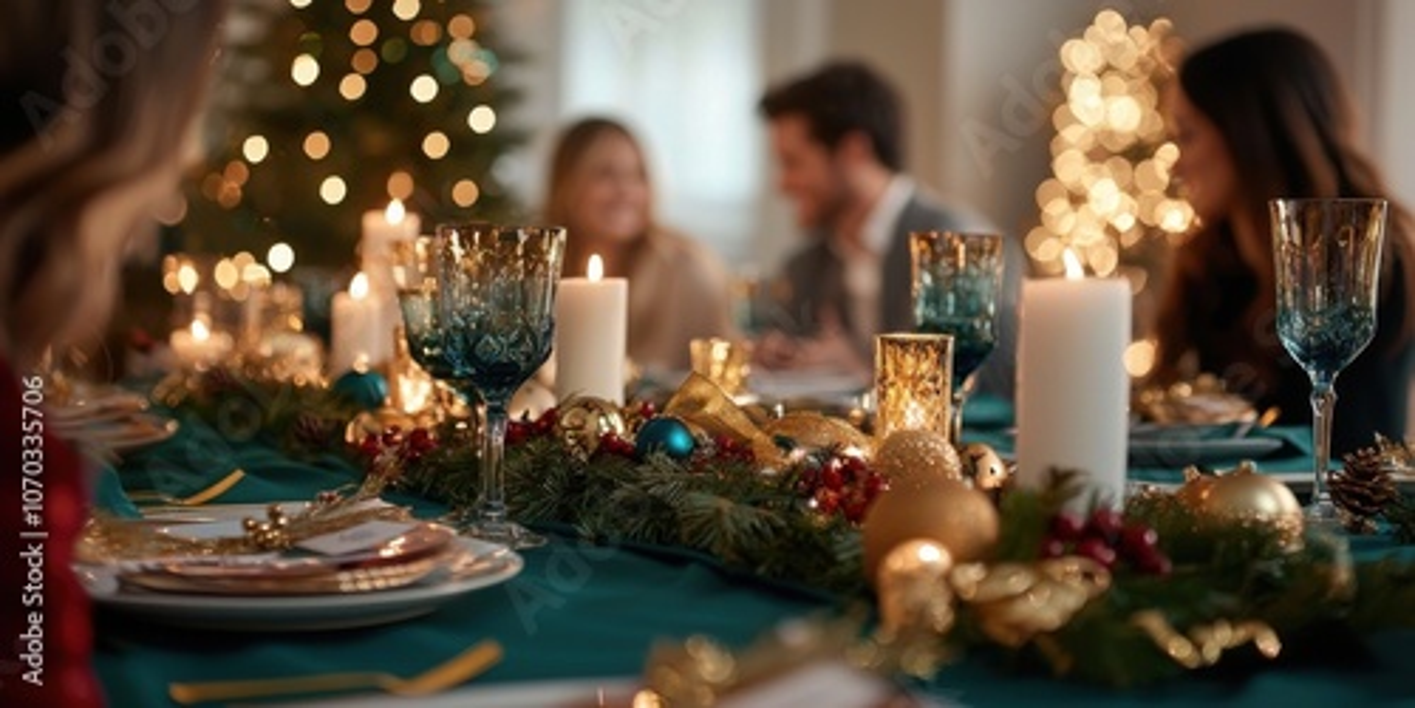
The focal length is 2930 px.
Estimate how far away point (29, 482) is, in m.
1.358
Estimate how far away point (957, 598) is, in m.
1.584
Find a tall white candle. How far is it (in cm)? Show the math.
Pixel: (1073, 380)
Edges: (1071, 253), (1073, 468)
Size in pixels = √((1073 - 1071)² + (468 - 253)²) = 215 px
Physical size ≈ 12.8 cm
Depth = focal length · physical size / size in pixels = 2930 · 12.8 / 215 = 174.4 cm
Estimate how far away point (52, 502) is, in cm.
133.4
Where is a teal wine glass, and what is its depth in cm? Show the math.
Pixel: (1325, 304)
Edges: (1320, 522), (1328, 199)
Size in pixels = √((1328 - 1320)² + (522 - 199)²) = 323 px
Physical size ≈ 22.8 cm
Depth = focal length · physical size / size in pixels = 2930 · 22.8 / 323 = 206.8 cm
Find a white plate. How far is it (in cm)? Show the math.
Pixel: (304, 607)
Edges: (94, 601), (519, 567)
Size in pixels = √((519 - 94)² + (601 - 567)²) = 426 px
Physical size ≈ 23.6 cm
Depth = focal length · physical size / size in pixels = 2930 · 23.6 / 426 = 162.3 cm
